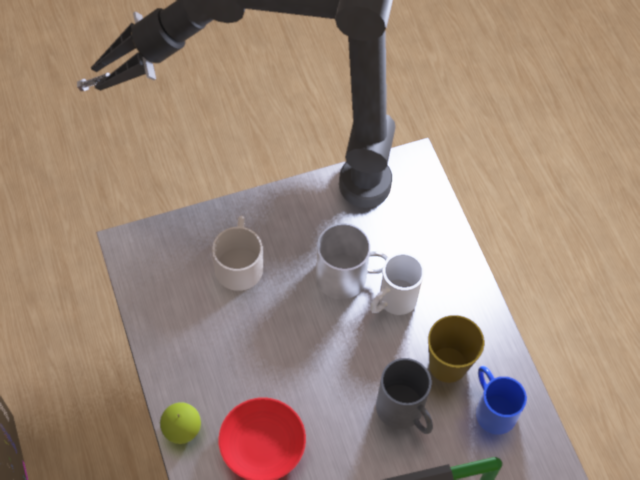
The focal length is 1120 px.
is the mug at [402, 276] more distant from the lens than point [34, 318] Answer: no
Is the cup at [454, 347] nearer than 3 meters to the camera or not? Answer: yes
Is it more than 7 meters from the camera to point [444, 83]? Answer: no
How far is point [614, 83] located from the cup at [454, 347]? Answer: 1.44 meters
